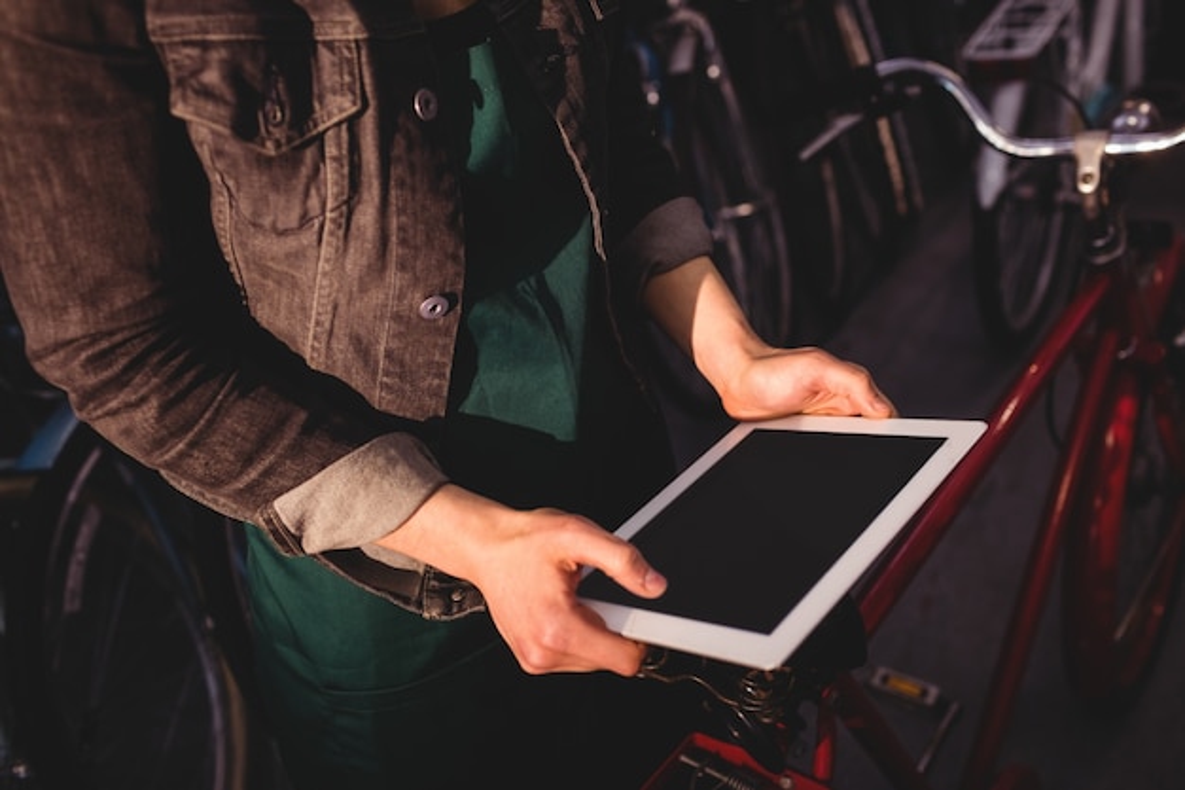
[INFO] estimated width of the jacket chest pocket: 11.3 cm
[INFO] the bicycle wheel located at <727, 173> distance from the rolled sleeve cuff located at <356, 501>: 190.0 cm
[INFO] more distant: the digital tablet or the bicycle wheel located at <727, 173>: the bicycle wheel
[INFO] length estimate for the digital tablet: 24.3 cm
